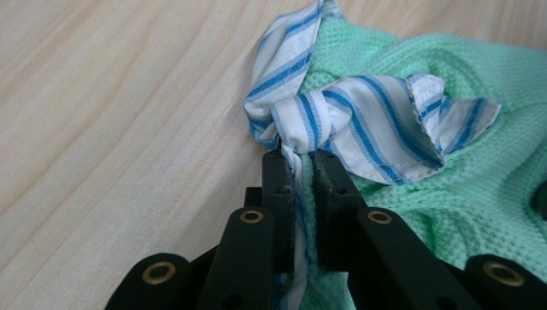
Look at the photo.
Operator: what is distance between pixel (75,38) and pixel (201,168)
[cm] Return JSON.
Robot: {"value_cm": 8.7}
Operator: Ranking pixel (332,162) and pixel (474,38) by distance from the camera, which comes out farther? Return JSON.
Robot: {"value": "pixel (474,38)"}
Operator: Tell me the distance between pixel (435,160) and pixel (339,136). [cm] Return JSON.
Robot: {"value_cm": 3.3}
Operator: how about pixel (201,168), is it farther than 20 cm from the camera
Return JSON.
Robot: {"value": false}
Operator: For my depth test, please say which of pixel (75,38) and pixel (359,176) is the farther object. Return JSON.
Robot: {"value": "pixel (75,38)"}
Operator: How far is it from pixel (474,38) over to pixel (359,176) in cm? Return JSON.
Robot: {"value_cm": 11.8}
